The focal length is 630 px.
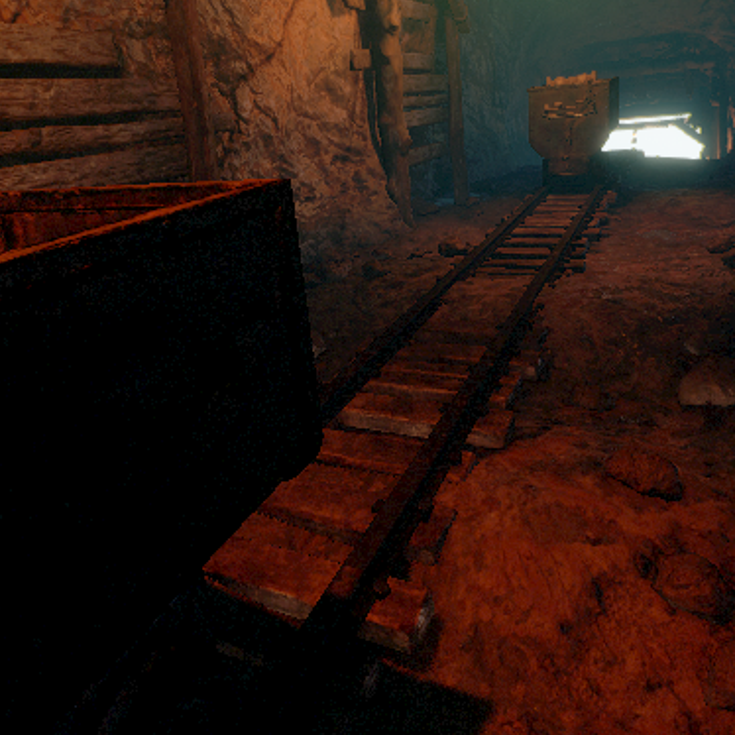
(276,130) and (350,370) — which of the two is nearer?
(350,370)

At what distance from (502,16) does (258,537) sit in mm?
14248

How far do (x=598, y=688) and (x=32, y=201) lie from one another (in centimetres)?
218

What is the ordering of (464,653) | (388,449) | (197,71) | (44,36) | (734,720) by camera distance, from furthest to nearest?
(197,71) > (44,36) > (388,449) > (464,653) > (734,720)

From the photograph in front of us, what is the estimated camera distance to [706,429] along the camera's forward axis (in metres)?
3.28

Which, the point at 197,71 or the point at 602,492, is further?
the point at 197,71

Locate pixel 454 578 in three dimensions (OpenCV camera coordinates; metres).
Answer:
(0.32, 0.74, 2.44)

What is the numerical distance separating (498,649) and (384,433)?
56.7 inches

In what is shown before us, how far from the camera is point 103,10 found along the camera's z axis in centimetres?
412

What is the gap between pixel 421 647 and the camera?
2263 mm

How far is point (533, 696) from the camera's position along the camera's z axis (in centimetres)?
207

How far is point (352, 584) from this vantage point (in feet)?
7.09

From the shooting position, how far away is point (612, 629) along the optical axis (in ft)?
7.19

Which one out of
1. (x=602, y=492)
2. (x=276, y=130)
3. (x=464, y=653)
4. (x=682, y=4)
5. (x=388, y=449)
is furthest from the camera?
(x=682, y=4)

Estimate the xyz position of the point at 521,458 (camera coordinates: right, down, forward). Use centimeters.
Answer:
(69, 39, 295)

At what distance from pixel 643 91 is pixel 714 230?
14179mm

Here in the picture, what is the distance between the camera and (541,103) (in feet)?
25.8

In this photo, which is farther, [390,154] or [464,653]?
[390,154]

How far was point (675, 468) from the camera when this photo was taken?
8.69ft

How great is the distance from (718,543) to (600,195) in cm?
648

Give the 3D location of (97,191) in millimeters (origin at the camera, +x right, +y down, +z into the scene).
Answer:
(-692, -455, 1546)

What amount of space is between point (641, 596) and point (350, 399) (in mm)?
1723

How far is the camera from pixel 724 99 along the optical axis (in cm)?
1513
